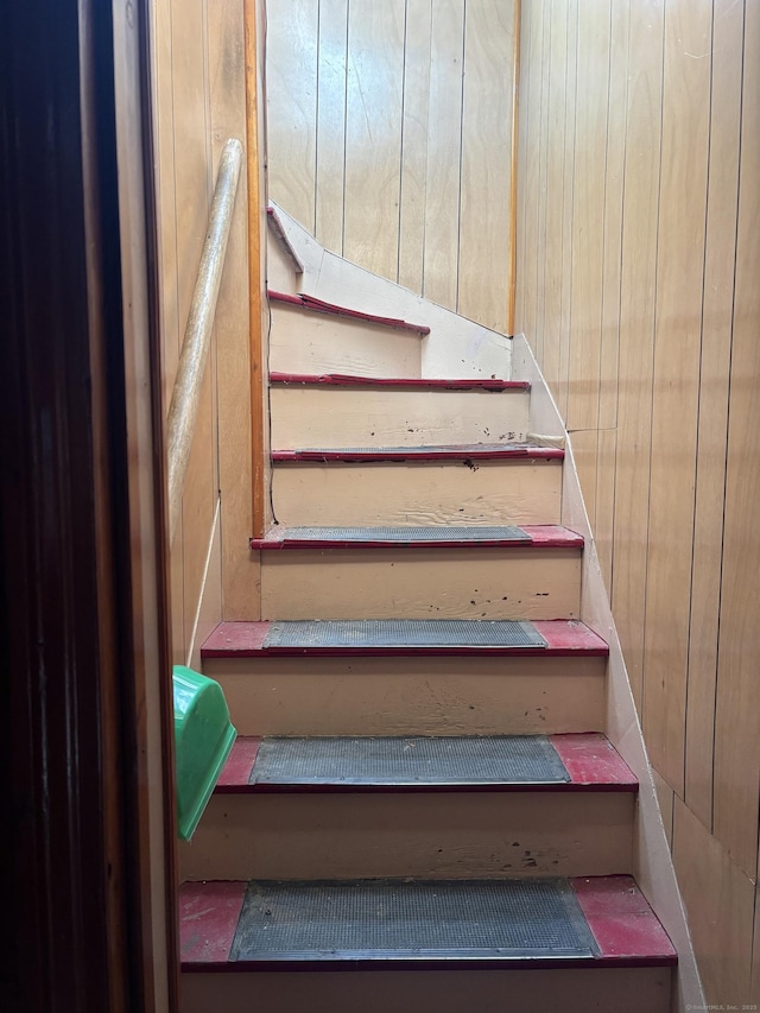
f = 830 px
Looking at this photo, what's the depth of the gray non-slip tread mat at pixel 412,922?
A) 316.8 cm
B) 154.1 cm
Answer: B
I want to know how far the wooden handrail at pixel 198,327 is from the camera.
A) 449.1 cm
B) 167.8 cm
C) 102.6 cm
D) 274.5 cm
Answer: B
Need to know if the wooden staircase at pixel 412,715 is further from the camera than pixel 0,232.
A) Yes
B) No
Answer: A
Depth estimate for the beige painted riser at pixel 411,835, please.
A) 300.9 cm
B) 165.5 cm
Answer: B
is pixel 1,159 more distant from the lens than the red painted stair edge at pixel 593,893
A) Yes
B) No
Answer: B
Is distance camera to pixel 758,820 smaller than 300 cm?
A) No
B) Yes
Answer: B
